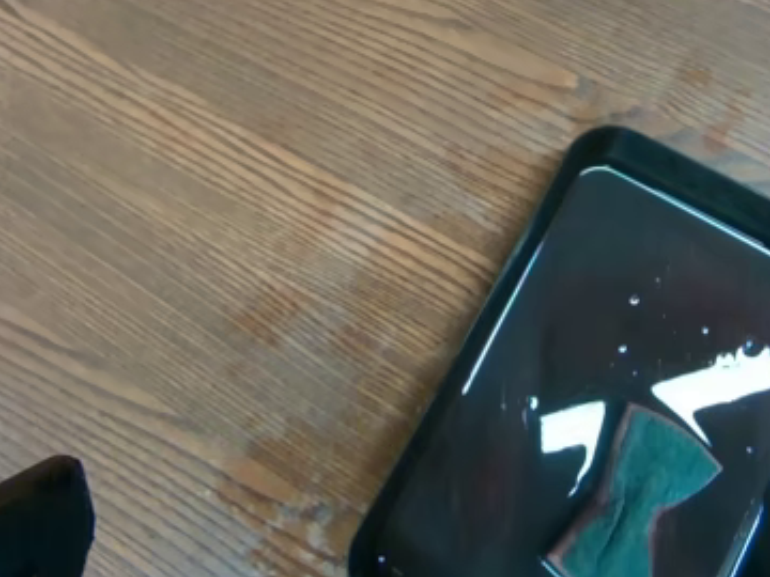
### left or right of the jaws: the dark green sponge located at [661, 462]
right

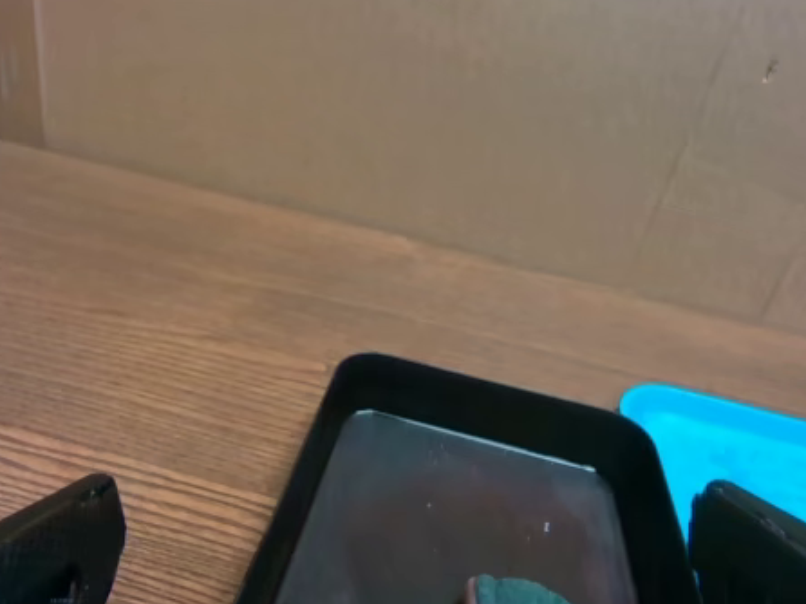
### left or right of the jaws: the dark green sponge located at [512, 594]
right

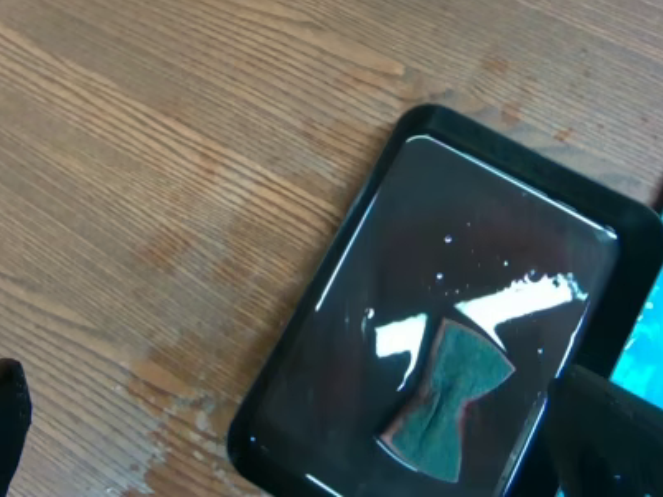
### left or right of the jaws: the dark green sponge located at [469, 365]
right

